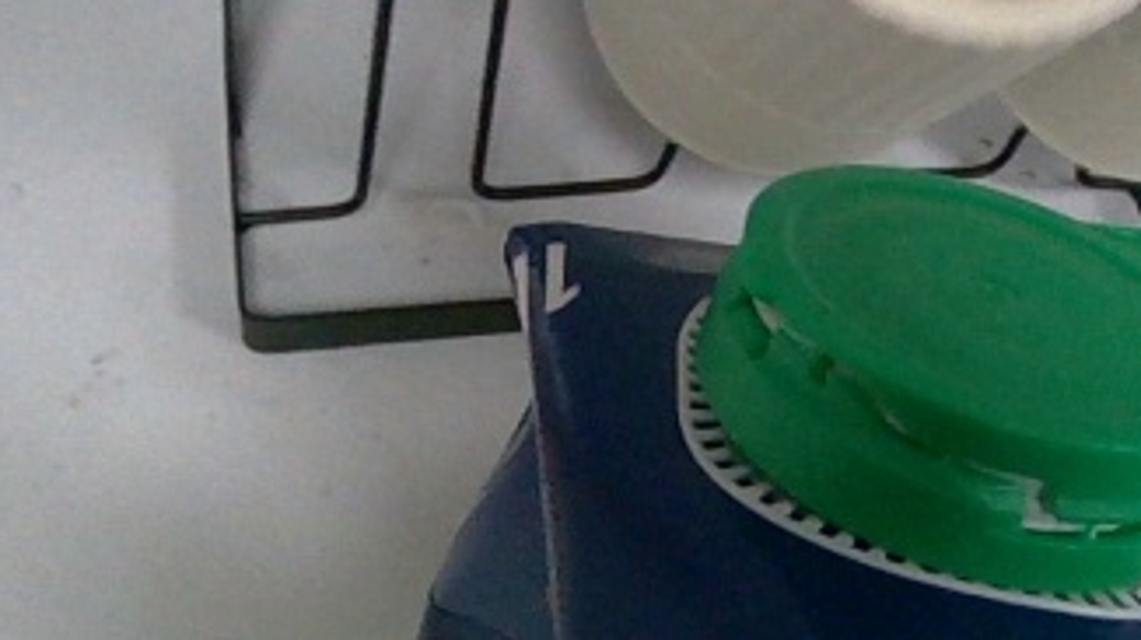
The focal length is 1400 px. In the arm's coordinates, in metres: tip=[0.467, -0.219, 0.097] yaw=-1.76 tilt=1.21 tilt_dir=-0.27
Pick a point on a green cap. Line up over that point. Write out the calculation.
Green cap: at (988, 354)
Spot straight below the gripper: (811, 546)
Error right in the picture ≈ -0.001 m
Error up in the picture ≈ -0.005 m, ignoring height (the point only appears above the landing spot because of the viewpoint)
Picture right, in the arm's axes = (cos(yaw), sin(yaw)) = (cos(-1.76), sin(-1.76)) = (-0.188, -0.982)
Picture up, in the arm's axes = (-sin(yaw), cos(yaw)) = (0.982, -0.188)
Move = error right * picture right + error up * picture up = -0.001 * (-0.188, -0.982) + (-0.005) * (0.982, -0.188) = (-0.005, 0.002) m
Target = tip + move = (0.467, -0.219) + (-0.005, 0.002) = (0.462, -0.217) m
Distance to move = sqrt((-0.005)^2 + 0.002^2) = 0.005 m
Already lined up (within 0.02 m)? 0.005 < 0.02, so yes
